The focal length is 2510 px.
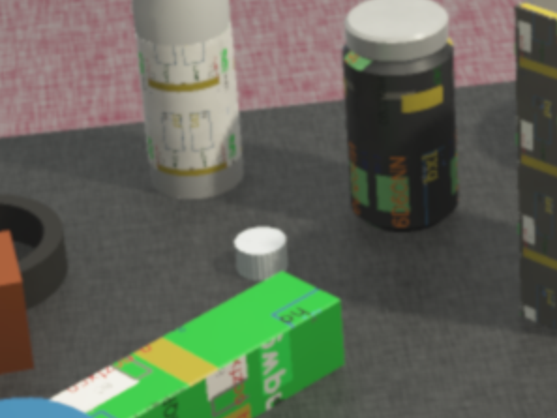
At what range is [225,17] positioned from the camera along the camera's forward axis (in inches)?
55.06

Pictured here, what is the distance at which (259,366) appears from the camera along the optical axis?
4.041 feet

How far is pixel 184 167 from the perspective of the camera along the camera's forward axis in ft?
4.681

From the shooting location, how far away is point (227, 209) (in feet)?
4.673

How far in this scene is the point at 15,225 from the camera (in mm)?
1402

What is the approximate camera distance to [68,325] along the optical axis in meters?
1.329
